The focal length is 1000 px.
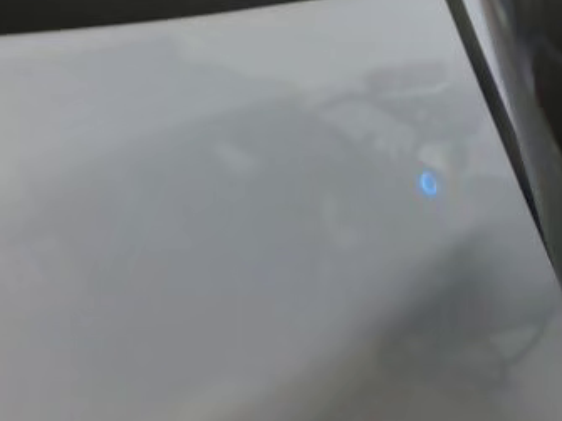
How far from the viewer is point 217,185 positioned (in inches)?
13.45

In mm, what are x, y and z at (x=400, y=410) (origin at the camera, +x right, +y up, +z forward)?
(45, -75, 378)

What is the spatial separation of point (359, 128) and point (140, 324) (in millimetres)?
138

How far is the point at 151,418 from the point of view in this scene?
301 millimetres

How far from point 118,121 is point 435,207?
0.522 ft

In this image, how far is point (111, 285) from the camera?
0.303 metres

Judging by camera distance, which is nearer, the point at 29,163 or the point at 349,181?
the point at 29,163

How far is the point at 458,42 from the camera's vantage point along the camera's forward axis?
472mm

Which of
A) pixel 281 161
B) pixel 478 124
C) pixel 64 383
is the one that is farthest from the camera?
pixel 478 124

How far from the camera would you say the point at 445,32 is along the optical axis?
46.6 centimetres

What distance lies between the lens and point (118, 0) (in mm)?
331

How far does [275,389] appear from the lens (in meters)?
0.337

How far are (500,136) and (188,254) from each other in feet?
0.688

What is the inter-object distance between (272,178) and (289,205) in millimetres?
12

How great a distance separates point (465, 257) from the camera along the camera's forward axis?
43.3cm

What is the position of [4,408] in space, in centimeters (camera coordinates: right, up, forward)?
(-7.0, -5.0, 27.1)

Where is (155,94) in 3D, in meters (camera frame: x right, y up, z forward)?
(-0.040, 0.038, 0.333)

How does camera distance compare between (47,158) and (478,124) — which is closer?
(47,158)

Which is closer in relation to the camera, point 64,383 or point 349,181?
point 64,383

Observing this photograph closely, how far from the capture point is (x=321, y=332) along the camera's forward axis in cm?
35.8

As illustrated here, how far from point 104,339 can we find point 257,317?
0.060 m

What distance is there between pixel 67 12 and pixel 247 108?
0.238 ft

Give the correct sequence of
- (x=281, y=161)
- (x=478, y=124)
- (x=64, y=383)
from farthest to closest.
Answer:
(x=478, y=124), (x=281, y=161), (x=64, y=383)
